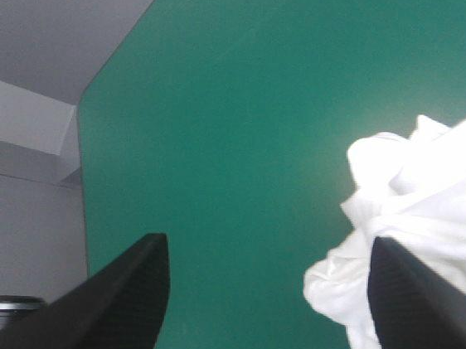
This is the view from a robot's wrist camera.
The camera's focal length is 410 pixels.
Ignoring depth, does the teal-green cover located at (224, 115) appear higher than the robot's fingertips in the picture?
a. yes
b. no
a

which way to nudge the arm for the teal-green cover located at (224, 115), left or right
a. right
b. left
b

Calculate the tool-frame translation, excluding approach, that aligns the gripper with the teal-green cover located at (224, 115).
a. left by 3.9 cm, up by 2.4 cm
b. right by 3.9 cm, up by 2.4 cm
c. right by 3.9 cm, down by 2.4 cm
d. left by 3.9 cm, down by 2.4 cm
d

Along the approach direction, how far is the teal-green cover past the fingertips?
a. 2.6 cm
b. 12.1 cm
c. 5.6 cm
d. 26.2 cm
d

